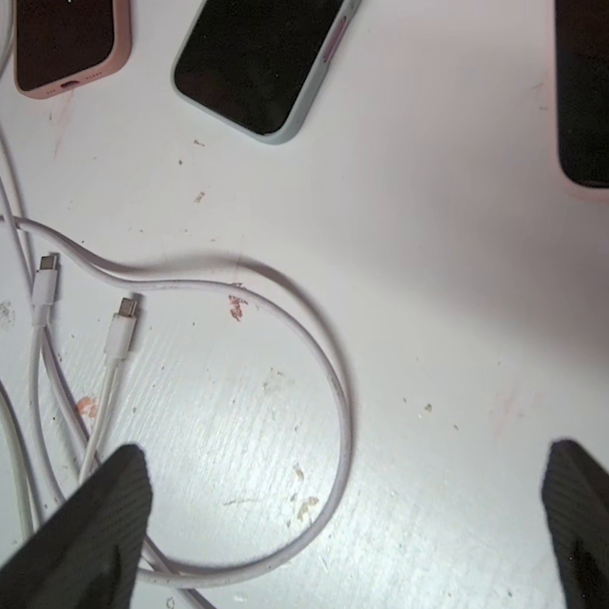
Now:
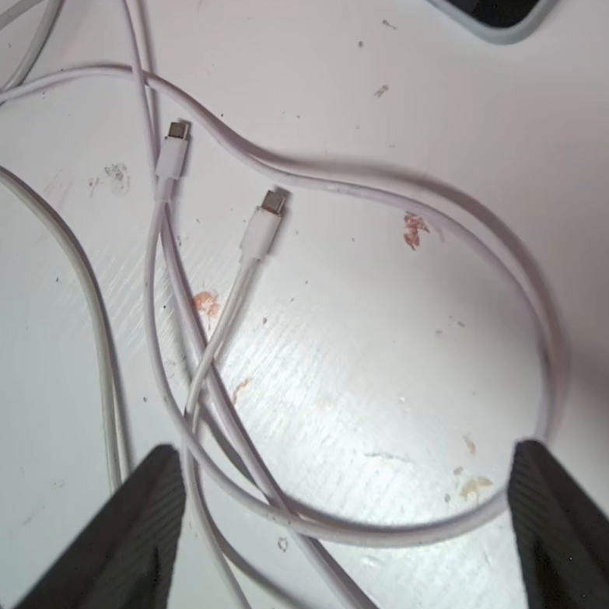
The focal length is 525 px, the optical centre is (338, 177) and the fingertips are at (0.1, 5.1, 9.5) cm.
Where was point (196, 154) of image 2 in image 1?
[65, 280]
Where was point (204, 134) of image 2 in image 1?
[69, 262]
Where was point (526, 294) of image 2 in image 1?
[316, 341]
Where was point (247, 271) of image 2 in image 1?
[113, 371]
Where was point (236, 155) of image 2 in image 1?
[94, 274]
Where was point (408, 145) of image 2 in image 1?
[225, 238]
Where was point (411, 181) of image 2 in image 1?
[230, 265]
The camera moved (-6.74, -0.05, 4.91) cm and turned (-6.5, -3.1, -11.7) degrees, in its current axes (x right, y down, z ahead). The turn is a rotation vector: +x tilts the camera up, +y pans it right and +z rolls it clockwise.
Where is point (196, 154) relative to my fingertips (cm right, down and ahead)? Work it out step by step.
Match in image 1: (65, 280)
Lens distortion: small
Corrected for the turn = (65, 280) rotated by (6.5, 3.1, 11.7) degrees = (94, 165)
Shift in x = 94 - 196 = -102 px
Pixels from centre = 94 - 338 = -244 px
Depth = (focal length * move right - pixels from centre * move ahead) / shift = (525 * (-6.74) - (-244) * 4.91) / (-102) = (-3538.5 - (-1198.04)) / (-102) = -2340.46 / (-102) = 22.9 cm
Right of the camera = (x - centre x) * depth / focal length = (196 - 338) * 22.9 / 525 = -6.2 cm
Down from the camera = (y - centre y) * depth / focal length = (154 - 177) * 22.9 / 525 = -1.0 cm
From the fingertips = (right, down, depth) - fingertips = (-6.2, -1.0, 22.9) - (0.1, 5.1, 9.5) = (-6.3, -6.1, 13.4) cm
If I closed now, would that point be between the fingertips? no
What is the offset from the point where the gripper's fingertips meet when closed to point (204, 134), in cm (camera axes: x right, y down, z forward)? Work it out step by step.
Match in image 1: (69, 262)
Lens distortion: small
Corrected for the turn = (69, 262) rotated by (6.5, 3.1, 11.7) degrees = (100, 149)
Shift in x = 100 - 204 = -104 px
Pixels from centre = 100 - 338 = -238 px
Depth = (focal length * move right - pixels from centre * move ahead) / shift = (525 * (-6.74) - (-238) * 4.91) / (-104) = (-3538.5 - (-1168.58)) / (-104) = -2369.92 / (-104) = 22.8 cm
Right of the camera ~ -5.8 cm
Down from the camera ~ -1.7 cm
From the fingertips = (right, down, depth) - fingertips = (-5.8, -1.7, 22.8) - (0.1, 5.1, 9.5) = (-5.9, -6.8, 13.3) cm
If I closed now, would that point be between the fingertips? no
